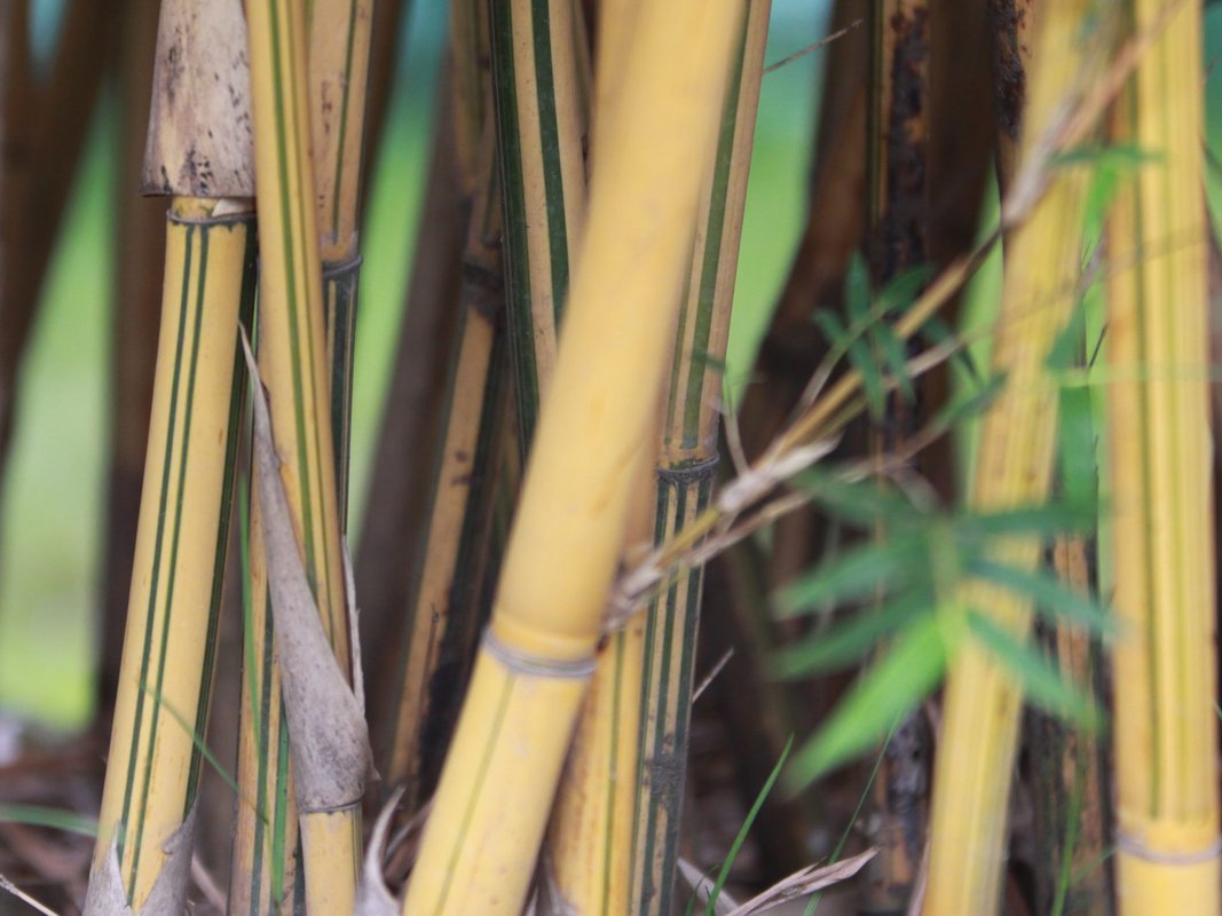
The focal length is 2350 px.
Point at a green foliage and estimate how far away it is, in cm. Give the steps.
Location: (924, 603)
Edges: (778, 658), (1093, 530)
Apparent span = √((1093 - 778)² + (658 - 530)²) = 340 px
Real span ≈ 13.3 cm
Distance from the camera = focal length × real span / apparent span = 2350 × 13.3 / 340 = 91.9 cm
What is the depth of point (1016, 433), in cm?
104.3
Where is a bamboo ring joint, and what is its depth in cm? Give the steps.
Location: (536, 664)
Edges: (481, 646), (592, 674)
Apparent span = √((592 - 481)² + (674 - 646)²) = 114 px
Real span ≈ 5.3 cm
Distance from the camera = focal length × real span / apparent span = 2350 × 5.3 / 114 = 109.3 cm
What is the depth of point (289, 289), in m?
1.130
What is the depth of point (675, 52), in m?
0.989
